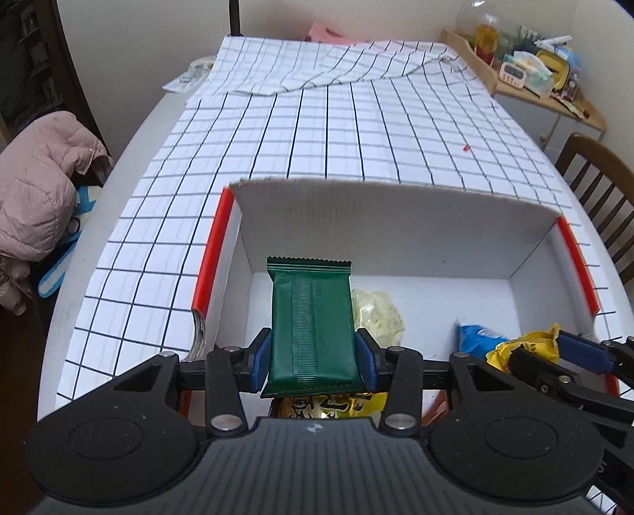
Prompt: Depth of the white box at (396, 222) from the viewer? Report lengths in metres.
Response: 0.217 m

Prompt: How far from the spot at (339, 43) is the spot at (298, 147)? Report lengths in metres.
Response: 0.558 m

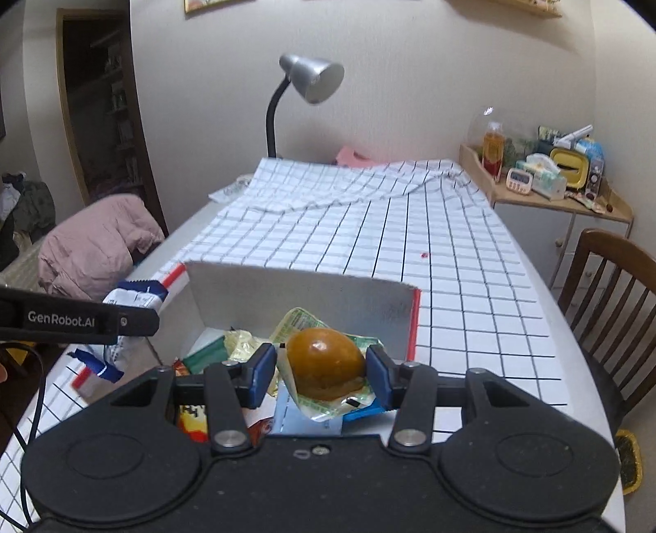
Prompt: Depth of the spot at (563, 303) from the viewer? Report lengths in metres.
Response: 0.696 m

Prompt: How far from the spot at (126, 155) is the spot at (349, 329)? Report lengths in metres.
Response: 3.455 m

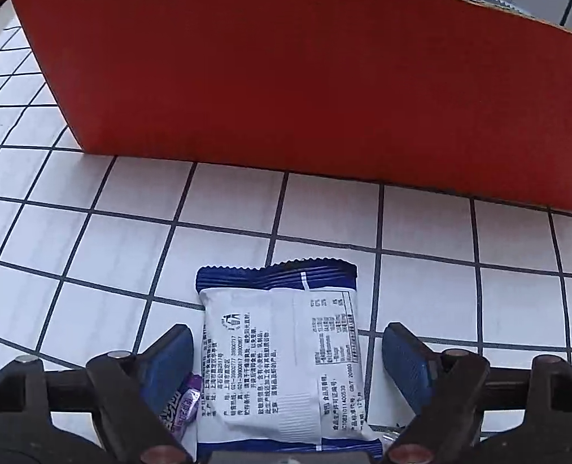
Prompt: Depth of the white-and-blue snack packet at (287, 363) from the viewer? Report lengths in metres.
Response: 0.142 m

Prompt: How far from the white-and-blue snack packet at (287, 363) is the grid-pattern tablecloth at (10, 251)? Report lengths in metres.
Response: 0.154 m

